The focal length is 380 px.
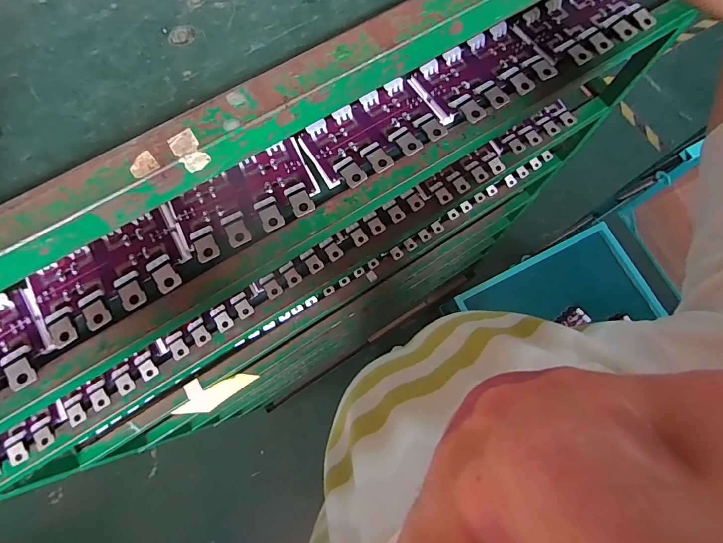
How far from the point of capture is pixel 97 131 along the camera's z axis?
17.0cm

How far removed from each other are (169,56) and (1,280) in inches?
4.55

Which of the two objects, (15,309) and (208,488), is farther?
(208,488)

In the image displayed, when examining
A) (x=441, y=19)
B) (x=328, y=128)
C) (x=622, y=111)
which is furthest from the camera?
(x=622, y=111)

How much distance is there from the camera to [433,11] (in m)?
0.164

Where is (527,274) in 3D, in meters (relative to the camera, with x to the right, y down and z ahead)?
(0.499, 0.008, 1.123)

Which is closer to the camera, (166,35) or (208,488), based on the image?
(166,35)

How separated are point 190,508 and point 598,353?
1573mm

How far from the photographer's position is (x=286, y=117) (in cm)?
16.4

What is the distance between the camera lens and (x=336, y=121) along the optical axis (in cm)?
30.9

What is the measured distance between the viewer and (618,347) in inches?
9.29

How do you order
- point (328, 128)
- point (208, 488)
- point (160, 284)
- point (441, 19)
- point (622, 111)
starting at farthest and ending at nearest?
point (622, 111) > point (208, 488) > point (328, 128) > point (160, 284) > point (441, 19)

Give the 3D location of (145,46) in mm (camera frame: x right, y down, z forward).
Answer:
(-100, -105, 180)

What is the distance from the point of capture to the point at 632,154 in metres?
1.562

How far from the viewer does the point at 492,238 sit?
3.268 feet

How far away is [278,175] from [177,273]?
0.102m

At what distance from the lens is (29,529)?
1.374 m

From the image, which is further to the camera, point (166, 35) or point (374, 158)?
point (374, 158)

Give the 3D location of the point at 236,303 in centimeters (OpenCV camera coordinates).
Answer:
(-13.0, 3.3, 41.6)

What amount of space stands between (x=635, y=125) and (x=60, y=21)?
2.028 meters

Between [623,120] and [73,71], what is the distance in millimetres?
2013

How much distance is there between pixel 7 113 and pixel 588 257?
1.301 m

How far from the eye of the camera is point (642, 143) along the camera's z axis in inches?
61.41
